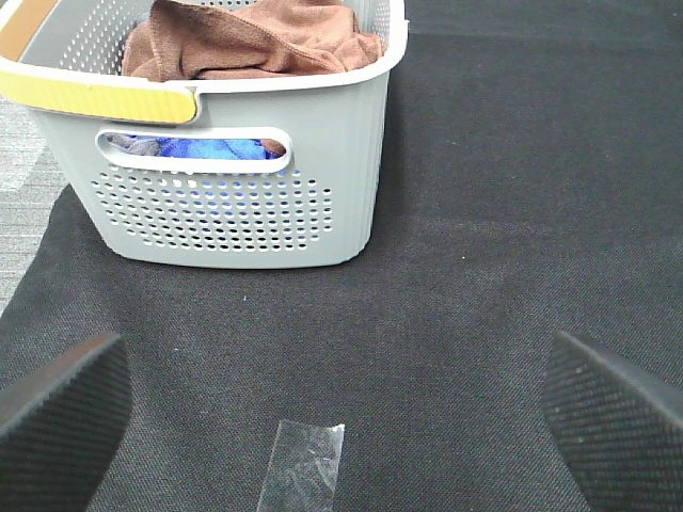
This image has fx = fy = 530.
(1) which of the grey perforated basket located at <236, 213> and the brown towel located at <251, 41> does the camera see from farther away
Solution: The brown towel
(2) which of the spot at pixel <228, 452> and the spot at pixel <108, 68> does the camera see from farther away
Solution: The spot at pixel <108, 68>
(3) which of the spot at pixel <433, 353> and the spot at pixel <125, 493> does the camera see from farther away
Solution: The spot at pixel <433, 353>
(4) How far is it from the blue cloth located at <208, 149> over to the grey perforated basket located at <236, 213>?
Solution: 4.9 cm
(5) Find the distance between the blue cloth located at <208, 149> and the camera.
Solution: 37.2 cm
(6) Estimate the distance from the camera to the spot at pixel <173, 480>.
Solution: 33.1 cm
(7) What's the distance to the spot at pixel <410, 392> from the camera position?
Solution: 36.8 cm
